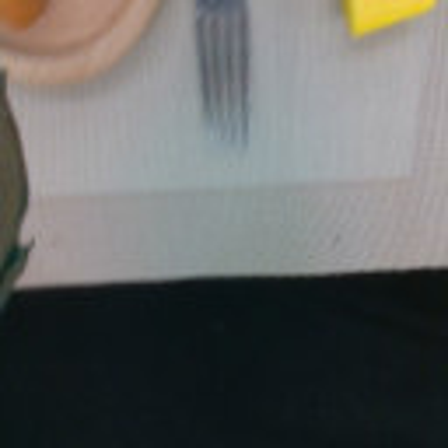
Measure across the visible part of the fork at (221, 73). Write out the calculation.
True span ≈ 2.4 cm
Opposite edges: (201, 73), (246, 73)
Span in the image = 246 − 201 = 45 px
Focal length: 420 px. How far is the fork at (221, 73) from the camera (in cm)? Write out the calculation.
Depth = focal length × true span ÷ span in the image = 420 × 2.4 ÷ 45 = 22.4 cm
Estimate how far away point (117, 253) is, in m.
0.267
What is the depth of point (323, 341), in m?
0.294
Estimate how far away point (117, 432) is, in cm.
32.0
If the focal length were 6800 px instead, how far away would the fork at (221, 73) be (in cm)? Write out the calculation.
Depth = focal length × true span ÷ span in the image = 6800 × 2.4 ÷ 45 = 362.7 cm
